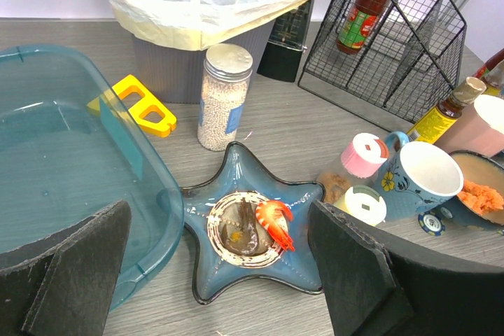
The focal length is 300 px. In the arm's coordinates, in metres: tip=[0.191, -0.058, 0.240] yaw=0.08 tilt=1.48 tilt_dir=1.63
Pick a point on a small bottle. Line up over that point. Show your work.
Small bottle: pixel (444, 113)
Where the gripper would land: (197, 294)
Error right in the picture ~ 0.345 m
Error up in the picture ~ 0.244 m
Picture right, in the arm's axes = (cos(yaw), sin(yaw)) = (cos(0.08), sin(0.08)) = (0.997, 0.080)
Picture up, in the arm's axes = (-sin(yaw), cos(yaw)) = (-0.080, 0.997)
Move = error right * picture right + error up * picture up = 0.345 * (0.997, 0.080) + 0.244 * (-0.080, 0.997) = (0.324, 0.271) m
Target = tip + move = (0.191, -0.058) + (0.324, 0.271) = (0.515, 0.213) m
Length of the move = sqrt(0.324**2 + 0.271**2) = 0.422 m
Lined up before the move (within 0.02 m)? 0.422 >= 0.02, so no
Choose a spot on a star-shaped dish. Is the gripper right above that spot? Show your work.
Star-shaped dish: pixel (243, 180)
Where the gripper would land: (197, 294)
Error right in the picture ~ 0.057 m
Error up in the picture ~ 0.155 m
Picture right, in the arm's axes = (cos(yaw), sin(yaw)) = (cos(0.08), sin(0.08)) = (0.997, 0.080)
Picture up, in the arm's axes = (-sin(yaw), cos(yaw)) = (-0.080, 0.997)
Move = error right * picture right + error up * picture up = 0.057 * (0.997, 0.080) + 0.155 * (-0.080, 0.997) = (0.044, 0.159) m
Target = tip + move = (0.191, -0.058) + (0.044, 0.159) = (0.235, 0.101) m
Length of the move = sqrt(0.044**2 + 0.159**2) = 0.165 m
Lined up (within 0.02 m)? 0.165 >= 0.02, so no
